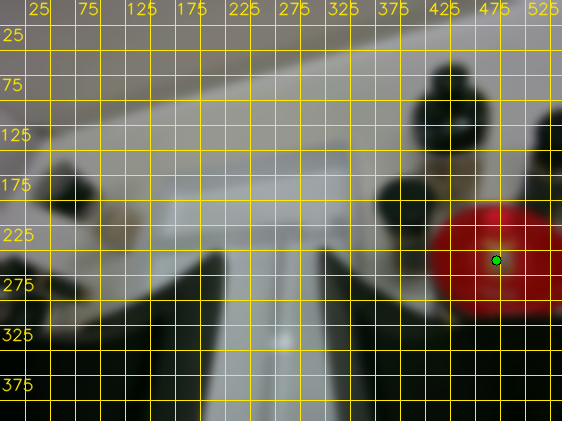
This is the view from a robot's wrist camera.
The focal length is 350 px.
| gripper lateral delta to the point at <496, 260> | right: 115 millimeters |
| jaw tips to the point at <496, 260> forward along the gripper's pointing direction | 13 millimeters |
